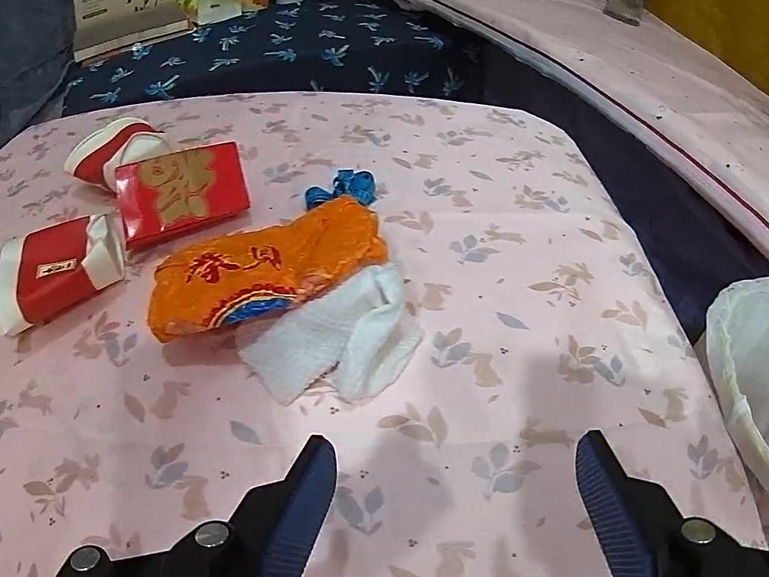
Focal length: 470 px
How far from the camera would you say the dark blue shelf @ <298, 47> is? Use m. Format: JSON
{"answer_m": 0.613}
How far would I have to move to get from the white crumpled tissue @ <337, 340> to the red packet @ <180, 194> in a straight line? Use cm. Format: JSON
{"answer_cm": 15.5}
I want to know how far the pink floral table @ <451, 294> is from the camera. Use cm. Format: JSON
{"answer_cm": 29.2}
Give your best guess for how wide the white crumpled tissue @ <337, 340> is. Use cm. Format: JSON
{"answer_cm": 5.6}
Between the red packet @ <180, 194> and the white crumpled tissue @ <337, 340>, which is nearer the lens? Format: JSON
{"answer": "white crumpled tissue"}
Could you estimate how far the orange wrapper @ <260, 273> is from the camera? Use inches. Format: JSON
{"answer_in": 8.8}
